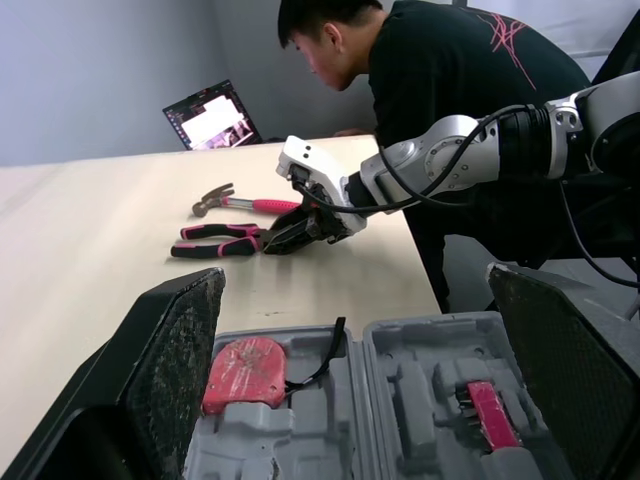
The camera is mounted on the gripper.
I'm trying to figure out if the spot at pixel [355, 14] or the spot at pixel [395, 445] is closer to the camera. Which?
Answer:
The spot at pixel [395, 445].
which one is more distant the spot at pixel [342, 421] or the spot at pixel [476, 35]
Answer:
The spot at pixel [476, 35].
Give me the range from the camera to the spot at pixel [294, 252]. Answer in mm.
Answer:
419 mm.
Which has the larger distance to the camera, the spot at pixel [517, 322] or the spot at pixel [239, 393]?
Answer:
The spot at pixel [239, 393].
How far are the spot at pixel [342, 421] and the spot at pixel [476, 35] from each other (mm)?
Answer:
738 mm.
